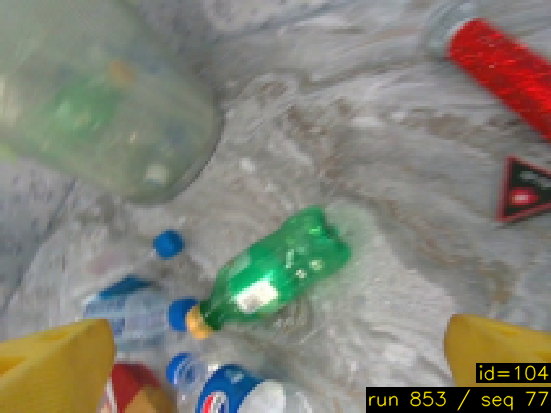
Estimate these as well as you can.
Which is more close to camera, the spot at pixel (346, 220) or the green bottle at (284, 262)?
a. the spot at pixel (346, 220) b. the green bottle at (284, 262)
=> b. the green bottle at (284, 262)
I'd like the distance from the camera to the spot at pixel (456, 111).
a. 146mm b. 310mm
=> b. 310mm
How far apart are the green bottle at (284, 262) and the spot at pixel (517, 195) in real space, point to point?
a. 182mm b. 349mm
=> a. 182mm
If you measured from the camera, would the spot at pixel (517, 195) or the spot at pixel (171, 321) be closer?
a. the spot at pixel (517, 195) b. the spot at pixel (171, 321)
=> a. the spot at pixel (517, 195)
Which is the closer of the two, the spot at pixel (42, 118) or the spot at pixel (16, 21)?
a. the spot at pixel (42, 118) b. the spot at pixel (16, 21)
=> b. the spot at pixel (16, 21)
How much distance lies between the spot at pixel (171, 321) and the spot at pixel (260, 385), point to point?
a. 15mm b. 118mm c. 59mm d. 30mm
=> b. 118mm
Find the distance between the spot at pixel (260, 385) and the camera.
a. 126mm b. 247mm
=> b. 247mm
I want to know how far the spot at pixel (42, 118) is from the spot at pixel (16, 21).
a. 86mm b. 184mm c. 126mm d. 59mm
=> a. 86mm
